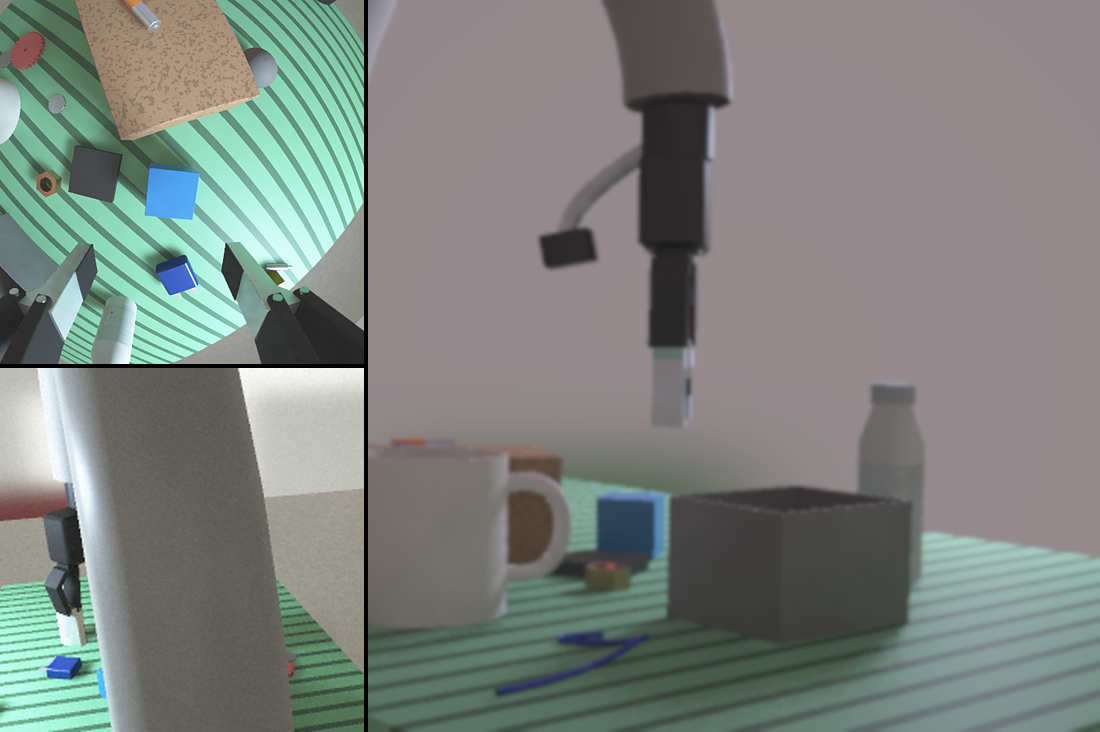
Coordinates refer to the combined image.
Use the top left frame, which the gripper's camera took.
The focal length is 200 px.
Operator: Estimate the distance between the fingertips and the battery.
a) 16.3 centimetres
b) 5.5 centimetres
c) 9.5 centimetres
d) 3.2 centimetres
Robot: a
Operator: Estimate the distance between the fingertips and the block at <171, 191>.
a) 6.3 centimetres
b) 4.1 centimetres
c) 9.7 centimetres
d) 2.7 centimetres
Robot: a
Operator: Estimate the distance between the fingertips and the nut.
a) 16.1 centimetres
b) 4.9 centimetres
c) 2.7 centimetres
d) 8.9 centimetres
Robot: a
